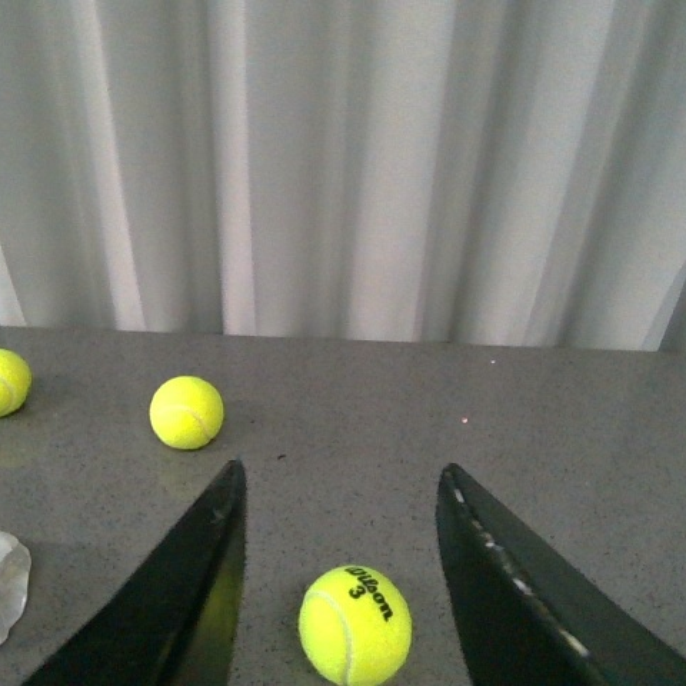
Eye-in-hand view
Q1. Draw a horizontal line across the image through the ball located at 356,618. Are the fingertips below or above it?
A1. above

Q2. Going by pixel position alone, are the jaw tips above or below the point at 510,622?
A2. above

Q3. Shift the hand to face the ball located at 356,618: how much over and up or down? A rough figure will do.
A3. 1 in right and 9 in down

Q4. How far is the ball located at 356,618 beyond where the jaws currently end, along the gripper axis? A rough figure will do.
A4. 5 in

